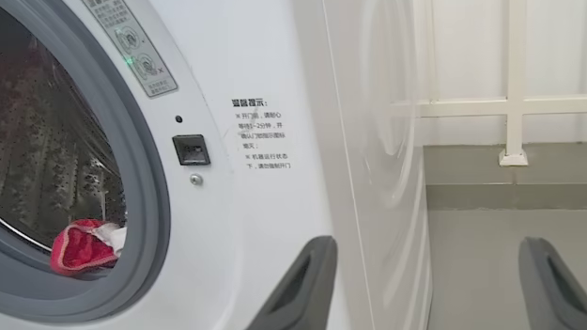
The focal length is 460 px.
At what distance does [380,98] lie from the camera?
0.46m

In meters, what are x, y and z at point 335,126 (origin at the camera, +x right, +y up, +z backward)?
(0.029, 0.027, -0.329)

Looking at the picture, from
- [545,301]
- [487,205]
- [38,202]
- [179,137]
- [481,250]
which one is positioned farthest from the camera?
[487,205]

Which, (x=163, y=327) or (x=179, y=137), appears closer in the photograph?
(x=179, y=137)

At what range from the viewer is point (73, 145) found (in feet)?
2.80

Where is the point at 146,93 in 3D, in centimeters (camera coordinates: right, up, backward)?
(-9.6, 4.7, -35.2)

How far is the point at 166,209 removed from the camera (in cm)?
39.1

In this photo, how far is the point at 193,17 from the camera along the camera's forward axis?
0.30 metres

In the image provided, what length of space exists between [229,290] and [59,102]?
0.59 metres

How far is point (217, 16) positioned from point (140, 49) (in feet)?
0.24

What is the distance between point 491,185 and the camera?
110.5 centimetres

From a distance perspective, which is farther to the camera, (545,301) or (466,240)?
(466,240)

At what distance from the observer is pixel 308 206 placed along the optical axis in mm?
319

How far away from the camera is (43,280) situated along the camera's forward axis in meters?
0.54

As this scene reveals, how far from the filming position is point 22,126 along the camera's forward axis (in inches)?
30.96

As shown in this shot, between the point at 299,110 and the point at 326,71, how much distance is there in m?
0.04

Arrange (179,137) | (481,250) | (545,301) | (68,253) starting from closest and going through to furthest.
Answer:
(545,301)
(179,137)
(68,253)
(481,250)

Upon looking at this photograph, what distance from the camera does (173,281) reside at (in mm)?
421

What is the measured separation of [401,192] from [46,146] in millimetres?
556

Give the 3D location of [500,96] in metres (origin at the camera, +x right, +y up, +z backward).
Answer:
(0.566, 0.199, -1.221)

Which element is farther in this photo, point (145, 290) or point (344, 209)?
point (145, 290)

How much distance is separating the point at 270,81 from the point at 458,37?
1.08 meters

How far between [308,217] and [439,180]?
0.93 meters
